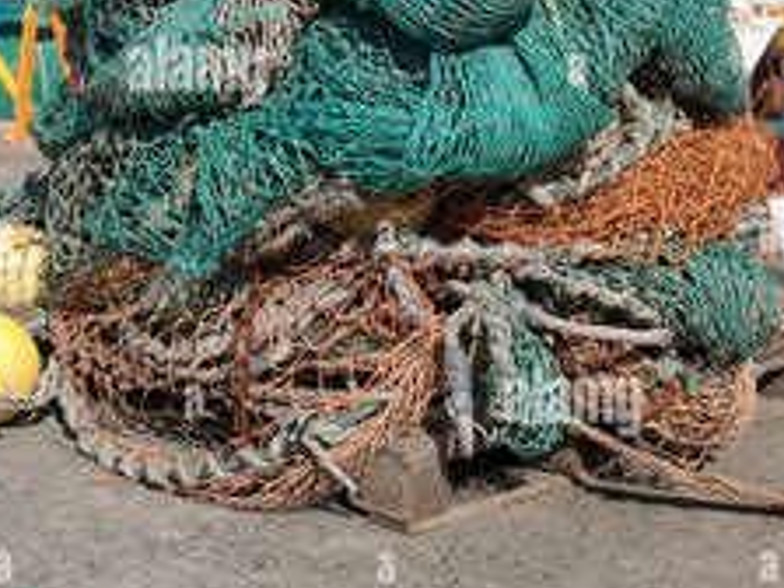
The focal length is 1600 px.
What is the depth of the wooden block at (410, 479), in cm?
397.7
